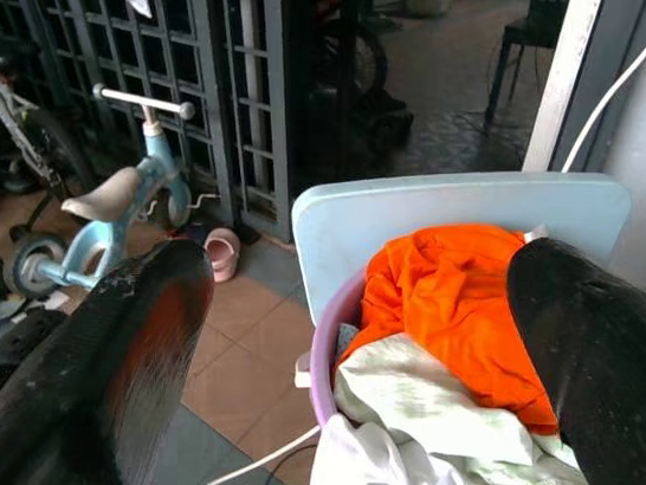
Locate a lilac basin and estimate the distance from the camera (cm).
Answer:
(325, 364), 38.4 cm

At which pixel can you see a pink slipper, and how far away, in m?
(224, 251), 1.313 m

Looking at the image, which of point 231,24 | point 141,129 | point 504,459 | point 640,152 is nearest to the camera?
point 504,459

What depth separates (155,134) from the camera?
1.263m

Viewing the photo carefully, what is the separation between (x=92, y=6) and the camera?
1378mm

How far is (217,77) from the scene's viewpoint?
1183 millimetres

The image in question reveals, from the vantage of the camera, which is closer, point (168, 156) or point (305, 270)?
point (305, 270)

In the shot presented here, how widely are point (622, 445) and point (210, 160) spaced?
1395 millimetres

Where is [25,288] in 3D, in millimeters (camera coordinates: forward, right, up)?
(1202, -735, -112)

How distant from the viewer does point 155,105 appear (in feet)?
3.946

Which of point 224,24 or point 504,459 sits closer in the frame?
point 504,459

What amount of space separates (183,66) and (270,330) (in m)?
0.736

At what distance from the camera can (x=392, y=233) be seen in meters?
0.502

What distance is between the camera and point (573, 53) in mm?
828

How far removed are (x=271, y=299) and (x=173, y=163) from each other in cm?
45.9

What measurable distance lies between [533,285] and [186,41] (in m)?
1.290

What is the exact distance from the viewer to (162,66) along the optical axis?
1.345 m

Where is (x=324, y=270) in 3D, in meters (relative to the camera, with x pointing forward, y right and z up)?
(0.519, 0.002, -0.029)

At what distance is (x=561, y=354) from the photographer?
8.1 cm
